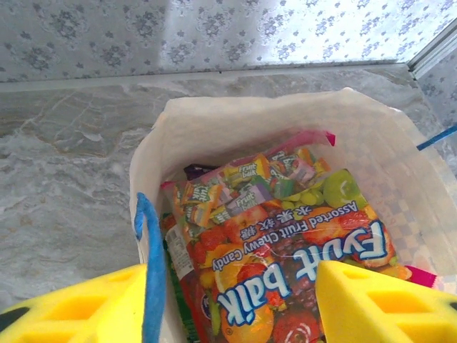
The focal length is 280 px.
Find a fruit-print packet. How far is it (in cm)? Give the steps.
Pixel: (258, 259)
Endpoints: (217, 308), (384, 227)
Size in pixels = sqrt((384 - 217)^2 + (308 - 227)^2) = 186 px
True size ≈ 16.2 cm
Depth = focal length * true size / size in pixels = 280 * 16.2 / 186 = 24.4 cm
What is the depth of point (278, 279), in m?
0.248
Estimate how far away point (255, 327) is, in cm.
23.8
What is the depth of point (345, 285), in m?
0.071
